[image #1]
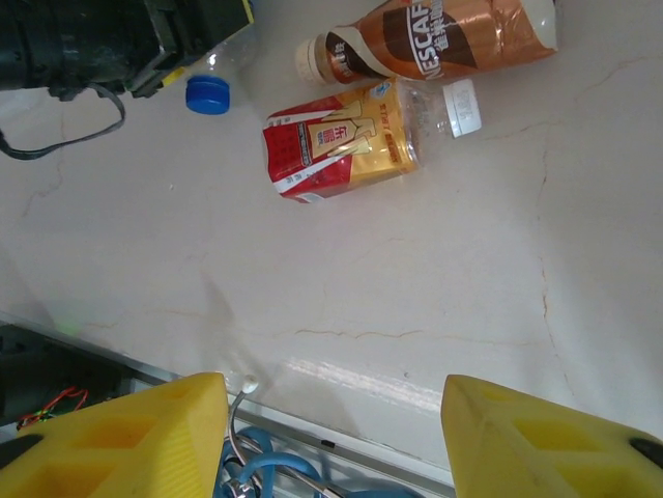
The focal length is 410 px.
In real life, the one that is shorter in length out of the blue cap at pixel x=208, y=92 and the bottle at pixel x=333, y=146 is the blue cap.
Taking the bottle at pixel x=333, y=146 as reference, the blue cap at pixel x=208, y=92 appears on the left side in the photo.
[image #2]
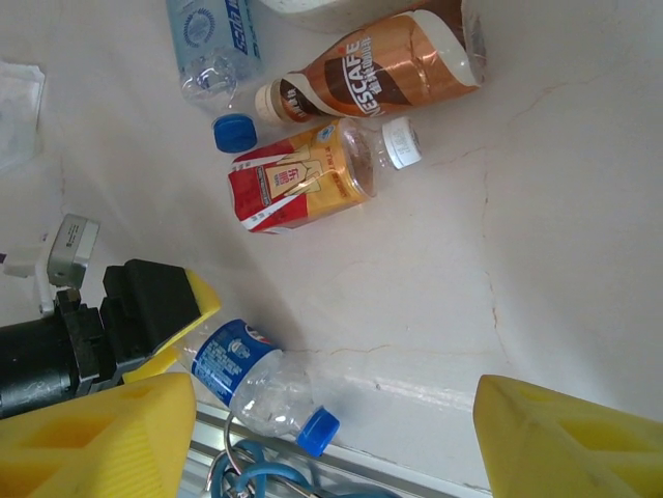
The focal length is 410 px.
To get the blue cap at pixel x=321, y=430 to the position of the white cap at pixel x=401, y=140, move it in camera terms 49 mm to the right, 192 mm up and 34 mm back.
